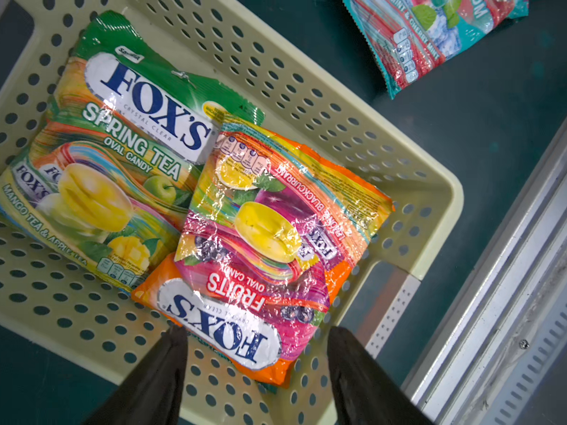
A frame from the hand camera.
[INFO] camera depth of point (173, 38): 0.187 metres
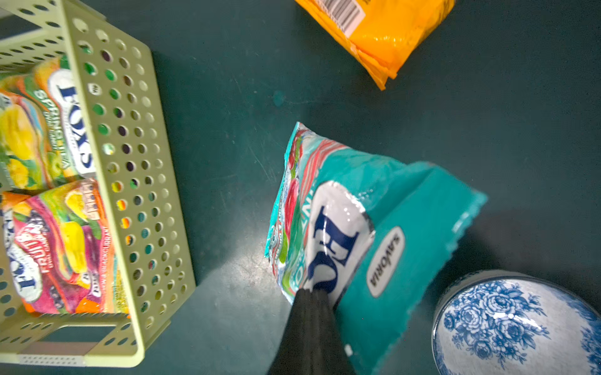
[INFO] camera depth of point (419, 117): 0.205 metres
